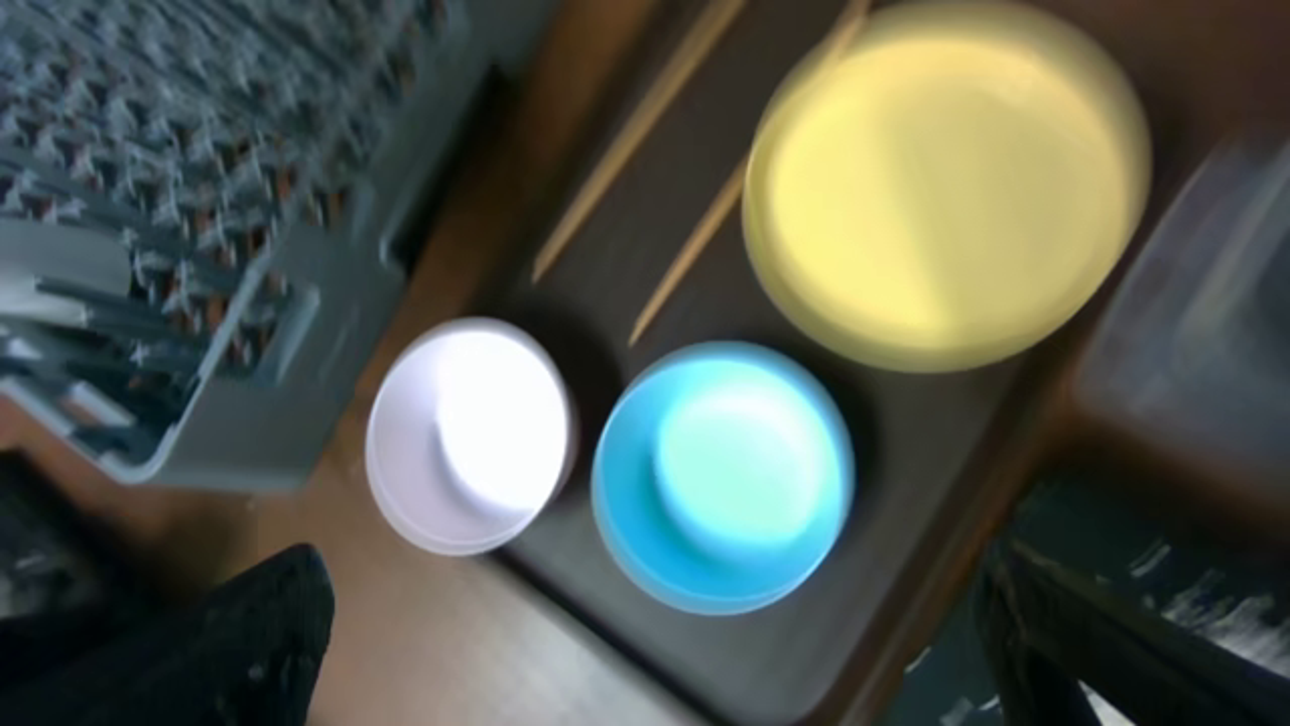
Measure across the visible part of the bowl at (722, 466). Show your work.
True size ≈ 12.4 cm
Edge pixels: (593, 478), (853, 478)
Apparent size = 853 - 593 = 260 px
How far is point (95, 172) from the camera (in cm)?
50.8
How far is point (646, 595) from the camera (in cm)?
35.5
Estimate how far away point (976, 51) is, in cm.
34.2
